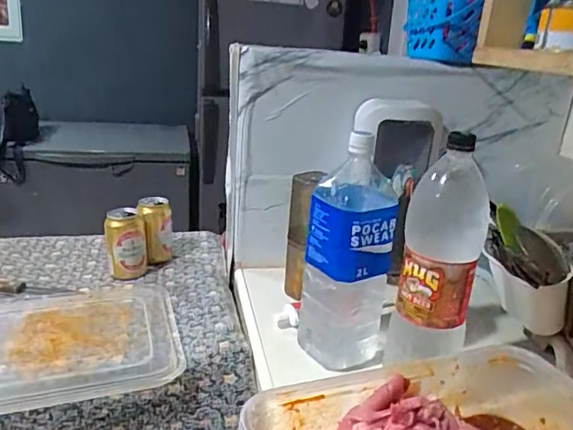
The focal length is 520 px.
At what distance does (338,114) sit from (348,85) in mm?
59

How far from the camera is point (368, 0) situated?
1.947 m

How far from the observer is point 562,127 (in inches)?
39.46

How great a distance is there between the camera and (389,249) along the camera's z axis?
2.185 ft

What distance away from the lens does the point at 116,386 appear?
0.640 m

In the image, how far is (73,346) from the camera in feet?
2.318

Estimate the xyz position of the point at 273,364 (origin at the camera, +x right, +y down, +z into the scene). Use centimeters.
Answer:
(-2.0, 23.2, 81.6)

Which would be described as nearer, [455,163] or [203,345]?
[455,163]

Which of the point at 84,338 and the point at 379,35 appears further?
the point at 379,35

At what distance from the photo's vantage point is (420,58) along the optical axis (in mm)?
937

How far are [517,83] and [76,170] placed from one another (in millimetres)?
1774

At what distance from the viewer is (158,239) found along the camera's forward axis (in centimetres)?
95.7

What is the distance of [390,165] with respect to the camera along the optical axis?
3.004ft

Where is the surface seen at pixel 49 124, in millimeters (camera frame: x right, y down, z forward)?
(-1198, -456, 2654)

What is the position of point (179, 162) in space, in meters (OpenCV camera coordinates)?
(-0.441, -0.218, 2.171)

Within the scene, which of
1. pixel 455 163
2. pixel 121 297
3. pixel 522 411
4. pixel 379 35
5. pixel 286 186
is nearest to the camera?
pixel 455 163

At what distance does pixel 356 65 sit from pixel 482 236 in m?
0.446

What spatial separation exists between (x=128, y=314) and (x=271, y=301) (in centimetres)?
22.4

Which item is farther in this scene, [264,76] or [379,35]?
[379,35]

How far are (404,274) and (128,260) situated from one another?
50.7 cm

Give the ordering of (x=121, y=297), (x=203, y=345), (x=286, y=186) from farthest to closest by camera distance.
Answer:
(x=286, y=186) > (x=121, y=297) > (x=203, y=345)

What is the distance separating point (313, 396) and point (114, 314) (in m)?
0.390

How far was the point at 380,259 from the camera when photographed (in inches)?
26.13
